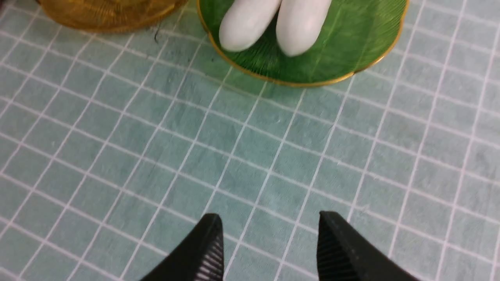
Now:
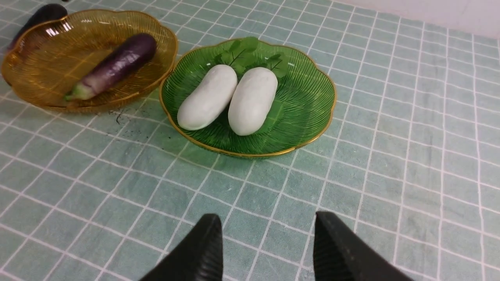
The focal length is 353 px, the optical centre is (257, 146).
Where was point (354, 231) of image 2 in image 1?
[415, 168]
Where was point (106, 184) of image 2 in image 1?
[154, 116]
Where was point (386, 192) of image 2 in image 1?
[456, 122]
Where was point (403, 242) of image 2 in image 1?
[468, 180]
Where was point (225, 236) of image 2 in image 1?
[274, 174]
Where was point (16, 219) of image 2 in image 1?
[74, 153]
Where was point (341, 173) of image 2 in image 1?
[405, 100]
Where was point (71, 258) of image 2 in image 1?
[128, 195]
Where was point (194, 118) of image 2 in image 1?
[237, 38]
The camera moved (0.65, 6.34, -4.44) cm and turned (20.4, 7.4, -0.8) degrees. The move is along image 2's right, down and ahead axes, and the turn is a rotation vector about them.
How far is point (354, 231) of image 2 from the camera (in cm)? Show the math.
In image 1: (415, 168)
Lens distortion: small
Corrected for the turn = (415, 168) rotated by (-20.4, -7.4, 0.8) degrees = (373, 301)
Disparity in y = 301 - 231 = 70 px
Pixels from centre = 301 - 146 = 155 px
Depth = (focal length × move down - pixels from centre × move ahead) / disparity = (353 × 6.34 - 155 × (-4.44)) / 70 = (2238.02 - (-688.2)) / 70 = 2926.22 / 70 = 41.8 cm
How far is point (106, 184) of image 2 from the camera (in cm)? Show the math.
In image 1: (154, 116)
Lens distortion: small
Corrected for the turn = (154, 116) rotated by (-20.4, -7.4, 0.8) degrees = (97, 244)
Disparity in y = 244 - 184 = 60 px
Pixels from centre = 244 - 146 = 98 px
Depth = (focal length × move down - pixels from centre × move ahead) / disparity = (353 × 6.34 - 98 × (-4.44)) / 60 = (2238.02 - (-435.12)) / 60 = 2673.14 / 60 = 44.6 cm
